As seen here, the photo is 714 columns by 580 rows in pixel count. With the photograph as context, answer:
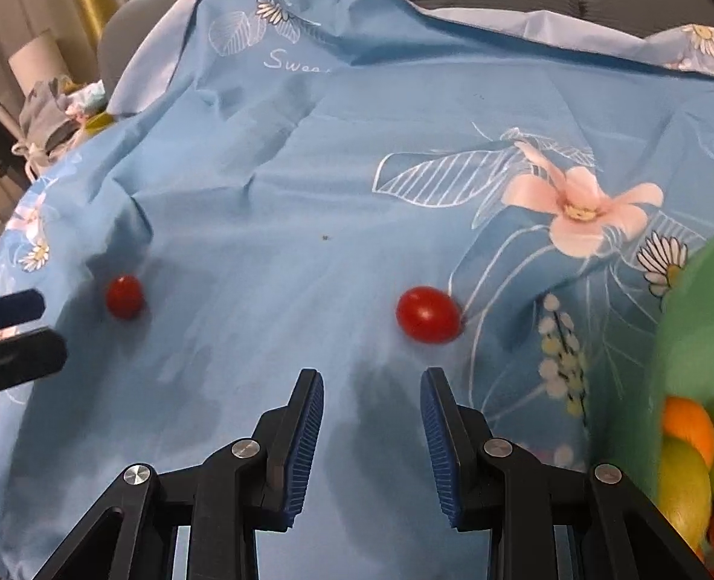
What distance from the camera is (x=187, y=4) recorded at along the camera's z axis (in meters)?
0.357

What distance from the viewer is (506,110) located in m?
0.276

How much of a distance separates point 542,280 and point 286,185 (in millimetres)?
162

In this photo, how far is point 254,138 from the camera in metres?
0.263

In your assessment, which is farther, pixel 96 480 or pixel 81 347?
pixel 81 347

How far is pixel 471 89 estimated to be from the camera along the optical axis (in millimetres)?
311

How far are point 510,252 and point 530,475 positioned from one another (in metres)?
0.115

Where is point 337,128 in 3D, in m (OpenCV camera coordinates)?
(-0.016, -0.130, 0.282)

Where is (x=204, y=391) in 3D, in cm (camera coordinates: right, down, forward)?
(-8.0, 5.3, 17.8)

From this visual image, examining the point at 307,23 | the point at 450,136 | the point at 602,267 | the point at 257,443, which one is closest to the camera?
the point at 257,443

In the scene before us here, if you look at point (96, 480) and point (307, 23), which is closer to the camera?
point (96, 480)

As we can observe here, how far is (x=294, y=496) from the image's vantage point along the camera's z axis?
71 mm

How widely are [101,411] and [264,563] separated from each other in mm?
134

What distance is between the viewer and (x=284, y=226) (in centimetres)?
23.3

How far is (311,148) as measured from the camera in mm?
259

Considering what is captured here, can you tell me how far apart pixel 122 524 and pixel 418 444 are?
12.0 cm

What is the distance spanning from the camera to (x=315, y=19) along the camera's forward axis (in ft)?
1.124

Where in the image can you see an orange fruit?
(690, 426)
